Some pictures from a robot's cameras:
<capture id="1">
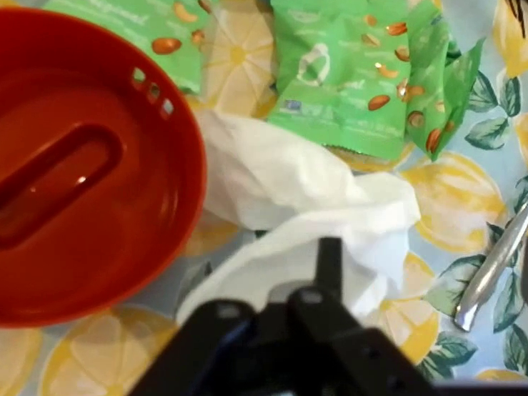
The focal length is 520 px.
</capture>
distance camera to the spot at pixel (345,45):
30.6 cm.
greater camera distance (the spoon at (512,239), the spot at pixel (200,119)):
The spoon at (512,239).
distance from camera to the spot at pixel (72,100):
27.1 cm.
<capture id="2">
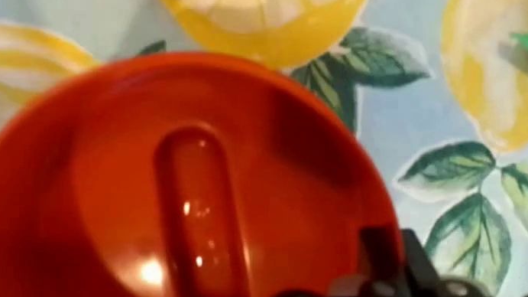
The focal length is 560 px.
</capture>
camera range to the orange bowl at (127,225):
18.6 cm.
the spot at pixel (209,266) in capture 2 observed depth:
19.1 cm.
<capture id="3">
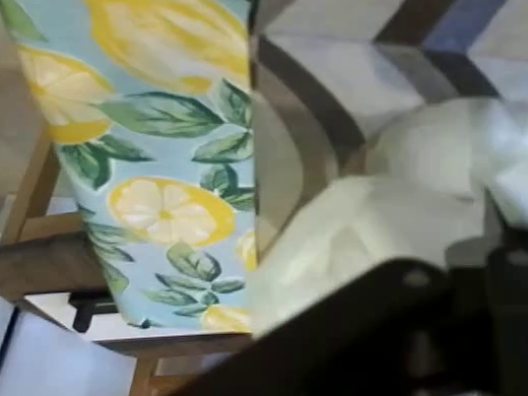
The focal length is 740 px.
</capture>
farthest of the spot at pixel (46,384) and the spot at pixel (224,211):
The spot at pixel (46,384).
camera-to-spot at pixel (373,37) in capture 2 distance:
21.0 cm.
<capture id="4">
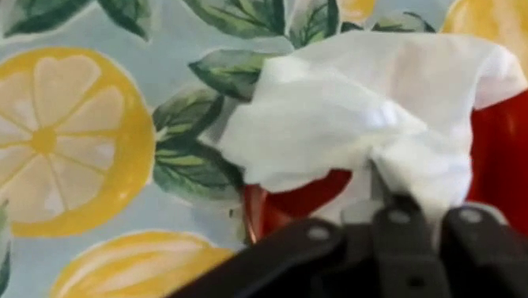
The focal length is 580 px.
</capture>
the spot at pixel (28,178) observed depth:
24.0 cm.
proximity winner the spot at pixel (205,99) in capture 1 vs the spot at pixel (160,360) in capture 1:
The spot at pixel (160,360) in capture 1.
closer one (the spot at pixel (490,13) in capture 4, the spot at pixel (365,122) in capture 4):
The spot at pixel (365,122) in capture 4.
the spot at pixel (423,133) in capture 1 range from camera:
30.8 cm.
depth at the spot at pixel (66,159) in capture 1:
27.1 cm.
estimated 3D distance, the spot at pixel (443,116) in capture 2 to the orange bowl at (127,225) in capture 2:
12.3 cm.
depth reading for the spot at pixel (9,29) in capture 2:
22.1 cm.
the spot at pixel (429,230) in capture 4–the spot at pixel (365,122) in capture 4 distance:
3.6 cm.
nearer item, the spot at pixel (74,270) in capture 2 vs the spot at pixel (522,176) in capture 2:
The spot at pixel (74,270) in capture 2.
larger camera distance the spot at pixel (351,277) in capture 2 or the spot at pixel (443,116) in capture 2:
The spot at pixel (443,116) in capture 2.
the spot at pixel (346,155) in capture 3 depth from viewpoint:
17.9 cm.
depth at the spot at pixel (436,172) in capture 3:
15.8 cm.
